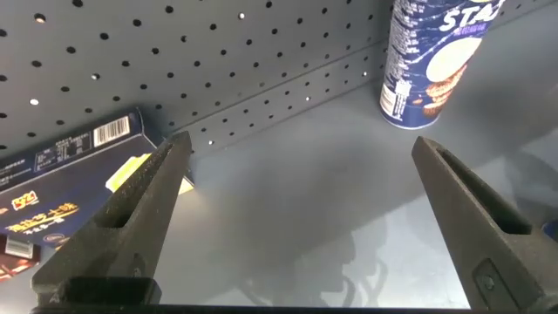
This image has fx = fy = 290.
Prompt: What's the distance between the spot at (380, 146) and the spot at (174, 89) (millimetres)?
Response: 216 mm

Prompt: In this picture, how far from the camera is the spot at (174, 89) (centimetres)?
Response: 25.4 cm

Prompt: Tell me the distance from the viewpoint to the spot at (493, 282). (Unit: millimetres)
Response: 79 mm

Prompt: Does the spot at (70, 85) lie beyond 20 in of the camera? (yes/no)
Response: No

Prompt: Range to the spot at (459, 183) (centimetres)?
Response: 9.4 cm

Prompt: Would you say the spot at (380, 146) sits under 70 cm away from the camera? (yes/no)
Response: Yes

